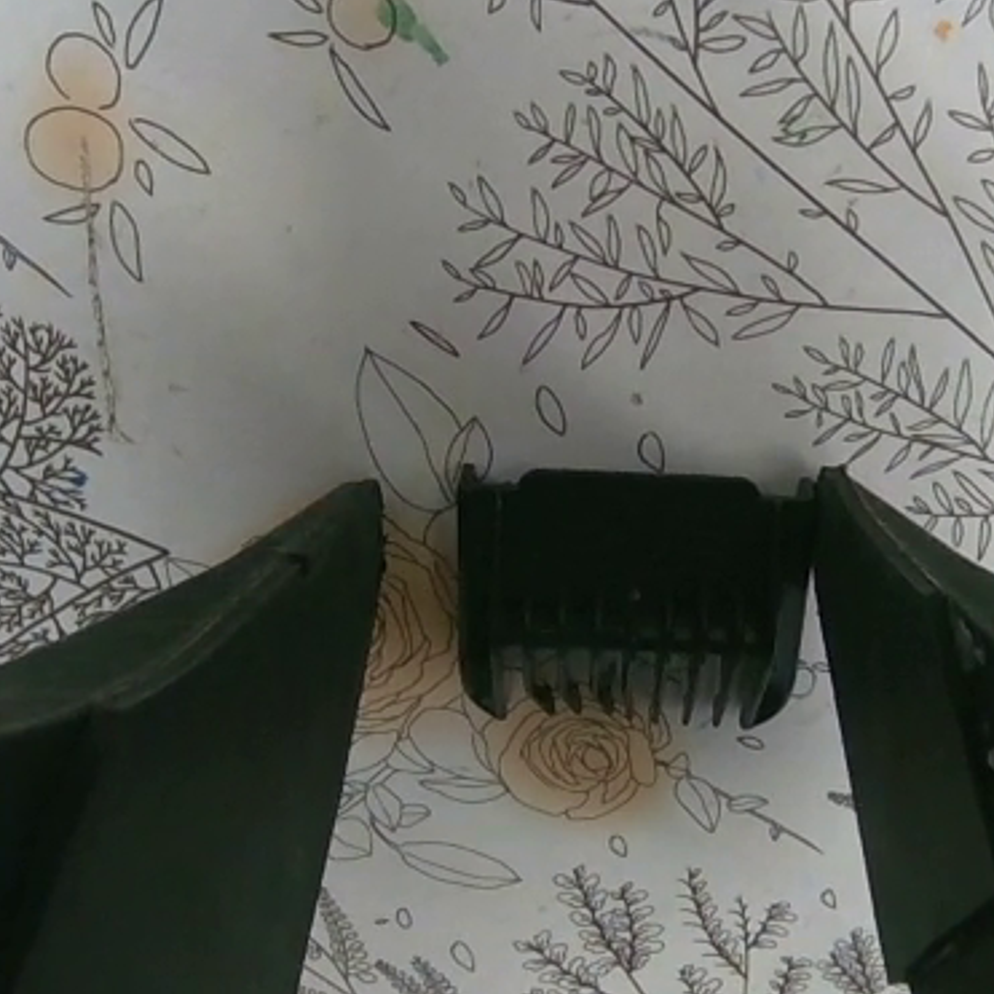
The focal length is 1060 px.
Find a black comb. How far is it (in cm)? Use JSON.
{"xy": [625, 590], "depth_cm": 14.5}
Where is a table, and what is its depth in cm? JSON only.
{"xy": [955, 33], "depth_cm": 13.0}
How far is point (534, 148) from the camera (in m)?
0.14
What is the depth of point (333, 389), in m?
0.15
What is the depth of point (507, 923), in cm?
18.0
